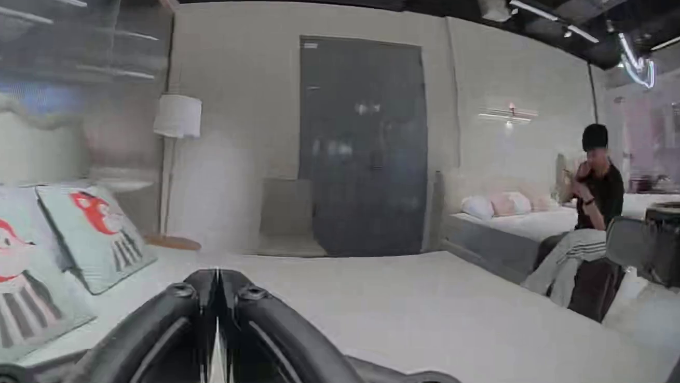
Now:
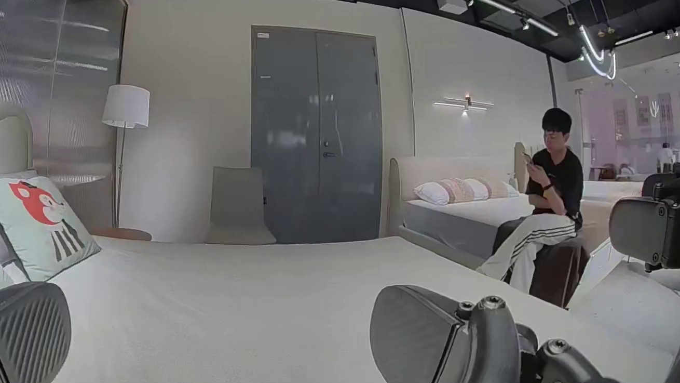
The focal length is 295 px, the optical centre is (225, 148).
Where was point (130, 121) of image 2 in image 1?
[181, 130]
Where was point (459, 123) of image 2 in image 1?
[503, 134]
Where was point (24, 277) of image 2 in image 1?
[82, 287]
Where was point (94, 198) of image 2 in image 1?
[143, 205]
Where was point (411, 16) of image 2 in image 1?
[456, 25]
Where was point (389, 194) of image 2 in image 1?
[434, 207]
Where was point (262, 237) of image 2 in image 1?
[312, 249]
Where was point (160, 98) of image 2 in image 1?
[210, 107]
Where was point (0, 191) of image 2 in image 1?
[60, 201]
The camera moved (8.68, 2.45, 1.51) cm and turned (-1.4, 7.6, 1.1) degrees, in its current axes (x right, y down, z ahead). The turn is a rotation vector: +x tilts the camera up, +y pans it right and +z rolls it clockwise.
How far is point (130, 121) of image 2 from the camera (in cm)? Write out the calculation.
Same point in image 1: (181, 130)
Lens distortion: small
Corrected for the turn = (181, 130) rotated by (1.4, -7.6, -1.1) degrees = (139, 123)
Parallax in x = 139 - 130 = 9 px, too small to triangulate
Depth by eye ≈ 220.5 cm
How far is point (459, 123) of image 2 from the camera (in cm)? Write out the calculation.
Same point in image 1: (503, 134)
Lens distortion: too large to triangulate
Depth by eye ≈ 294.3 cm
